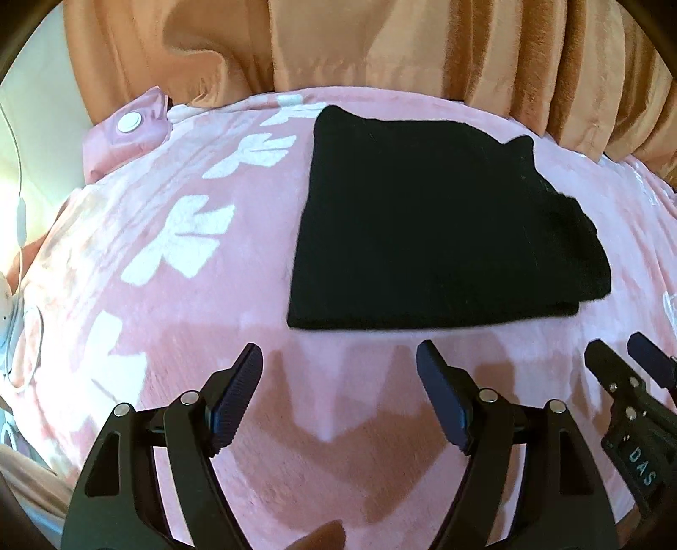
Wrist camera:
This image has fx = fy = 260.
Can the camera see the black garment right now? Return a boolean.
true

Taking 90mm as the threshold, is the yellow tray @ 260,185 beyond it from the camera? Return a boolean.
I don't see a yellow tray.

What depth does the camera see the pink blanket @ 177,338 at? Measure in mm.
133mm

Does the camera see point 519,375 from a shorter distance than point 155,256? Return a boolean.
true

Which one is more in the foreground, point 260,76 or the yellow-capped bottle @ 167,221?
I'd need a view that shows the yellow-capped bottle, and this one doesn't.

